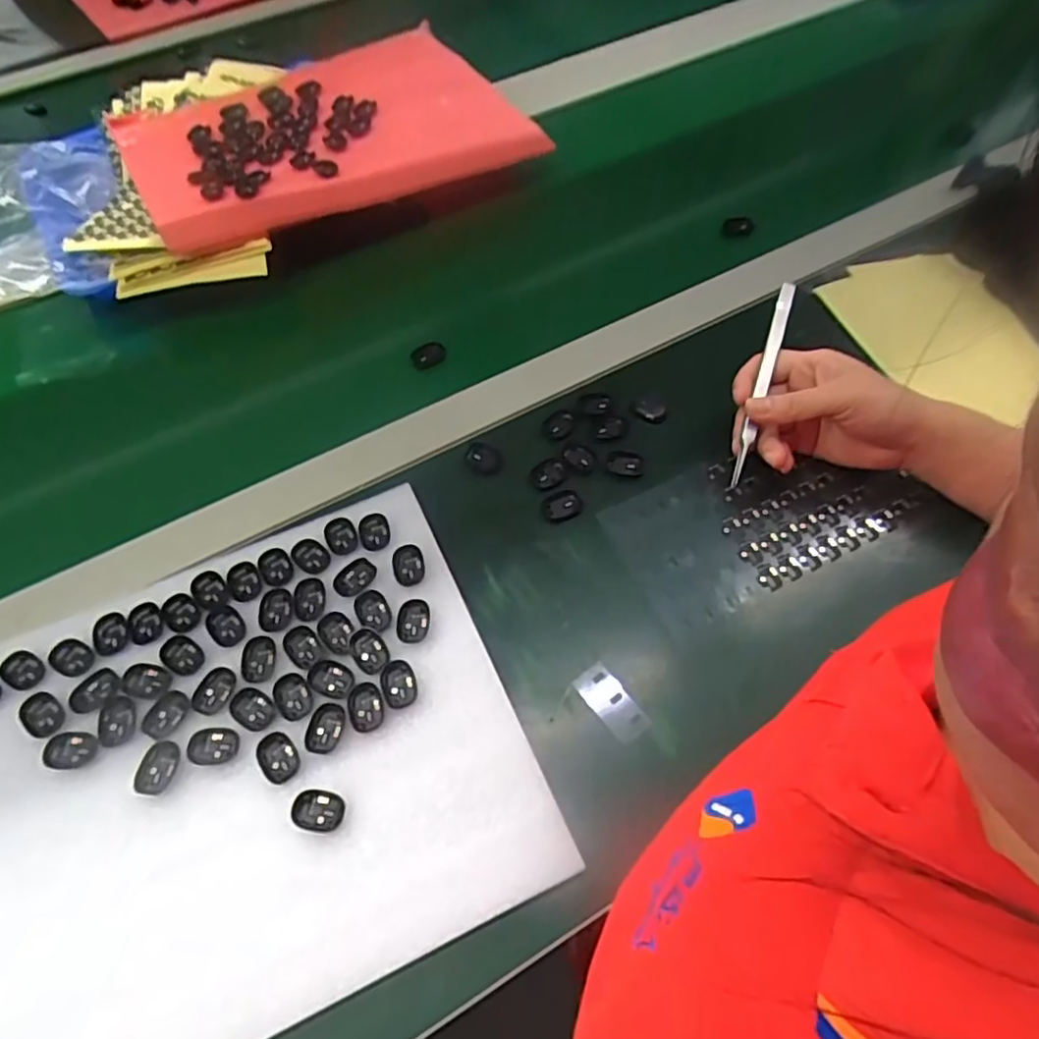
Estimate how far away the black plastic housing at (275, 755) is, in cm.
35.3
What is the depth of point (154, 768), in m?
0.351
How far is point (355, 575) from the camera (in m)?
0.404
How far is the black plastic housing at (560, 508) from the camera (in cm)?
44.3
